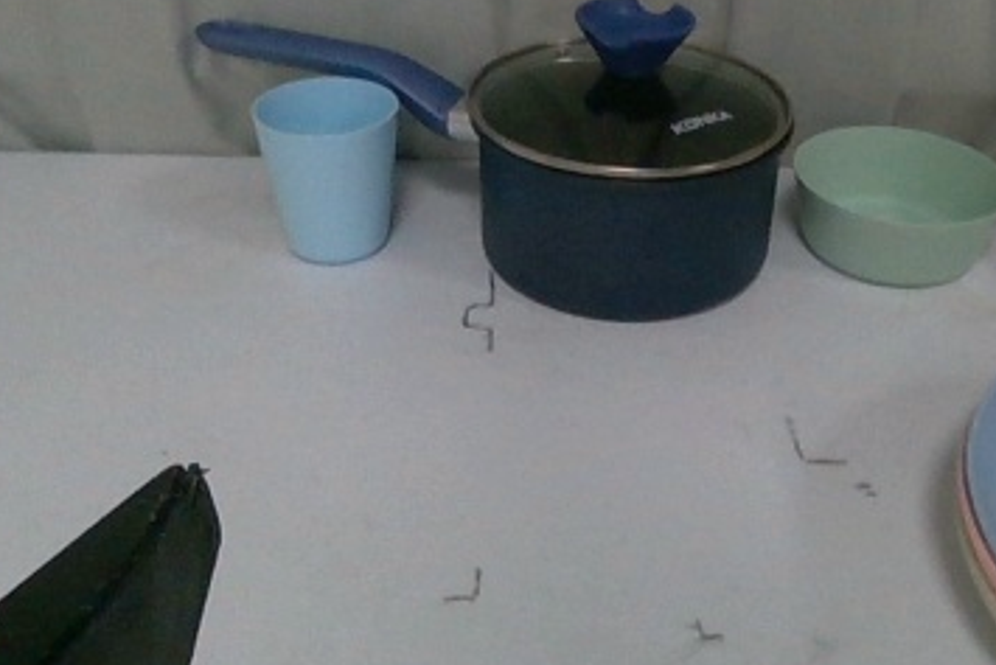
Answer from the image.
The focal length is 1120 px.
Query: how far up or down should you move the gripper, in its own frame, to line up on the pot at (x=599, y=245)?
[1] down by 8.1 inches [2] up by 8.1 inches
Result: 1
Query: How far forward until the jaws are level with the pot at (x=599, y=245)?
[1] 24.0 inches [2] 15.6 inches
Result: 2
